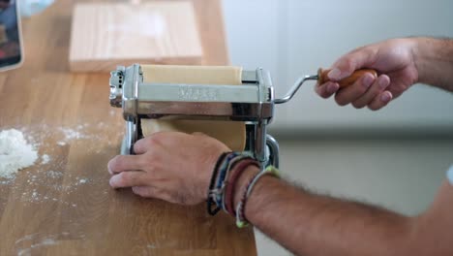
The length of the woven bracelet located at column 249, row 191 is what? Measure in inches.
2.9 inches
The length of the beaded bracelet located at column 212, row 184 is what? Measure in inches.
2.7 inches
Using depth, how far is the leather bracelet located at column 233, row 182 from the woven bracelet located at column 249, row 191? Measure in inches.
0.8 inches
